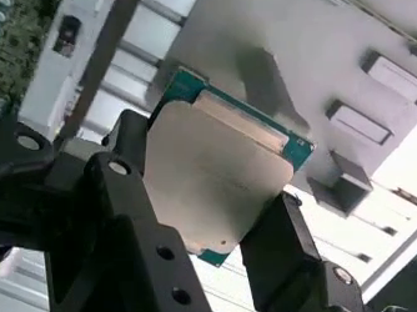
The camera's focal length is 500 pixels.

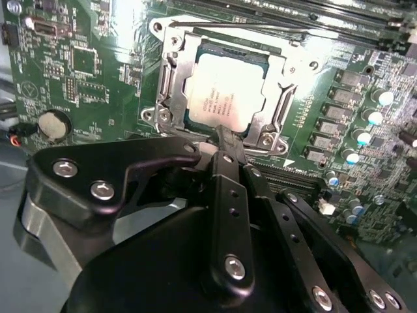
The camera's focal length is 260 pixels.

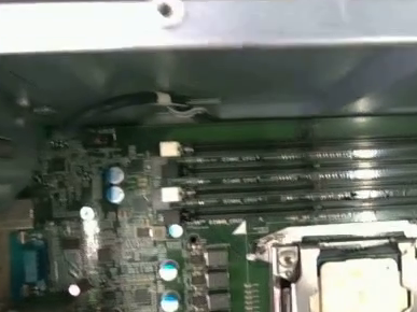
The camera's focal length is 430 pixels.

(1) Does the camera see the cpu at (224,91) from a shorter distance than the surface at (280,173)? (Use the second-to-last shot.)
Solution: yep
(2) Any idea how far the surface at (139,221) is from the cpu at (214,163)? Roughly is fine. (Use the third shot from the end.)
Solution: approx 5 cm
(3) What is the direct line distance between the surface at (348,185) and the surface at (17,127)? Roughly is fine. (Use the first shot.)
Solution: It comes to 39 cm.
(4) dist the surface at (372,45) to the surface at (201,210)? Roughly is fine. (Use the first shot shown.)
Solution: About 31 cm.
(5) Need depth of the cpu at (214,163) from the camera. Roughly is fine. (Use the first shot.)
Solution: Somewhere near 14 cm.
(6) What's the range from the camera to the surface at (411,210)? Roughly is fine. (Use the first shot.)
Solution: It's roughly 50 cm from the lens.
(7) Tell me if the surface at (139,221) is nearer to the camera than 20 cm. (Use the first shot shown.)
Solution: yep
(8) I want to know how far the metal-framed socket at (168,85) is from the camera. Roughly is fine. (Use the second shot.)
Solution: 16 cm or so.
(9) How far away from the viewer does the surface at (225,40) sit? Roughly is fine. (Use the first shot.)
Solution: 41 cm or so.
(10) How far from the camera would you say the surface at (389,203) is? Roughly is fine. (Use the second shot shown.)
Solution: Approximately 19 cm.
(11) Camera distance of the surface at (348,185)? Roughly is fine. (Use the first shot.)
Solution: Looks like 46 cm.
